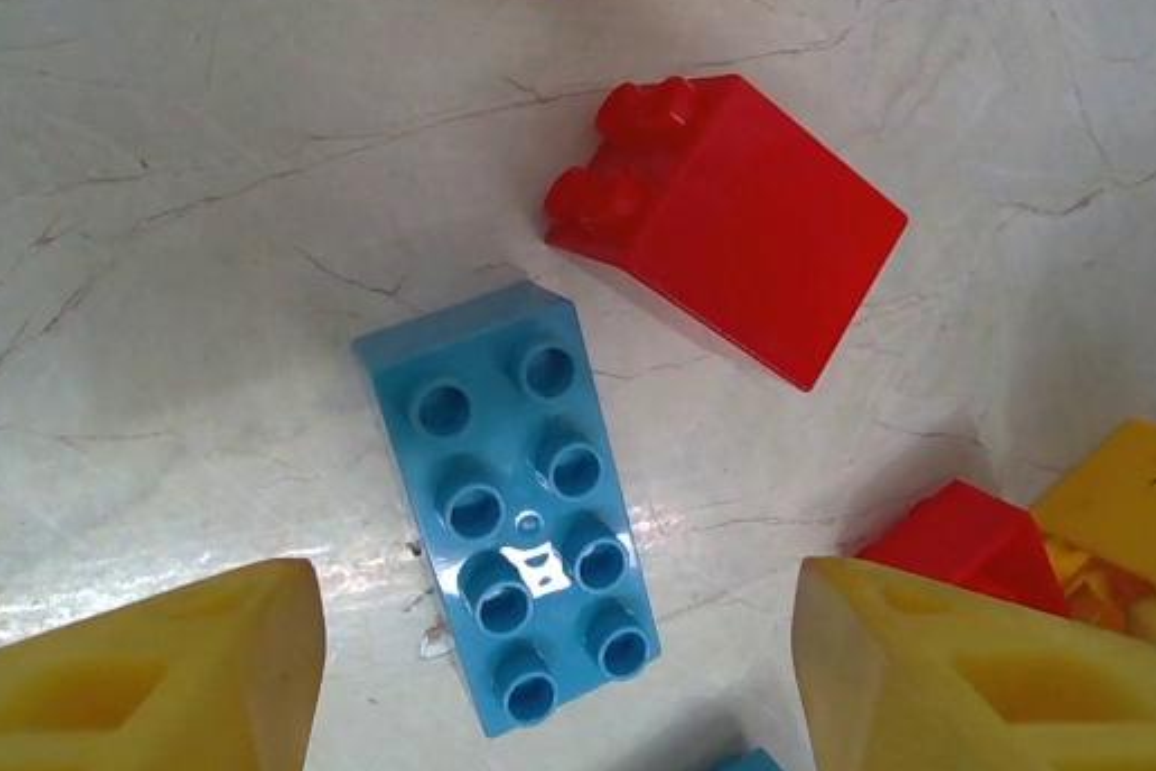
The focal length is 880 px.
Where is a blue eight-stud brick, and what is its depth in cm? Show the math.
Position in the image: (518, 507)
Endpoints: (457, 306), (584, 693)
Span in the image = sqrt((584 - 457)**2 + (693 - 306)**2) = 407 px
Actual span ~ 6.4 cm
Distance = focal length * actual span / span in the image = 880 * 6.4 / 407 = 13.8 cm
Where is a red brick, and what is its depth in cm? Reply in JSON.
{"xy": [742, 227], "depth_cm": 12.4}
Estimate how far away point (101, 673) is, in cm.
7.0
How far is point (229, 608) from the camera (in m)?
0.08
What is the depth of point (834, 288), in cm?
13.1
